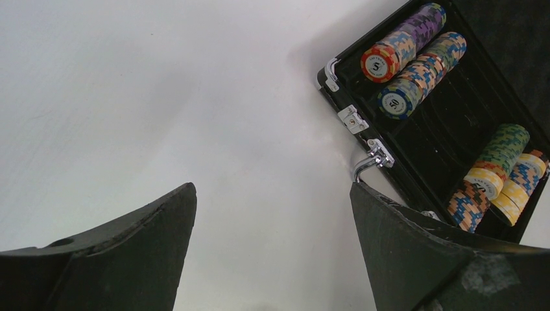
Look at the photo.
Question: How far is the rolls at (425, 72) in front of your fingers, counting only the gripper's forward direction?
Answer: About 0.18 m

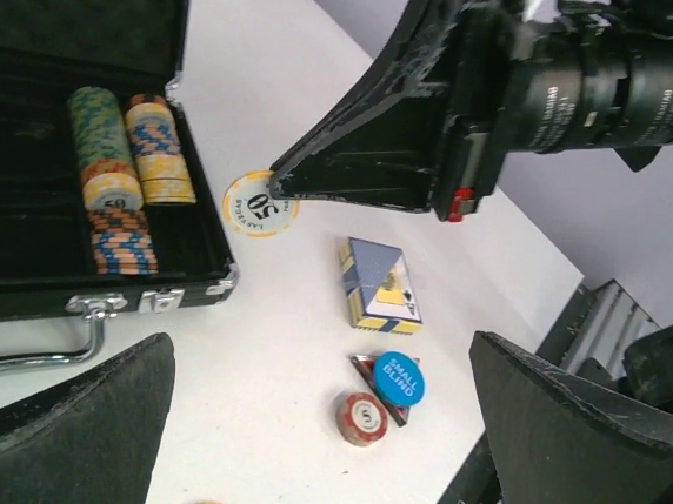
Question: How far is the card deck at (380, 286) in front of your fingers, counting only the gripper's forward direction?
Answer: About 0.22 m

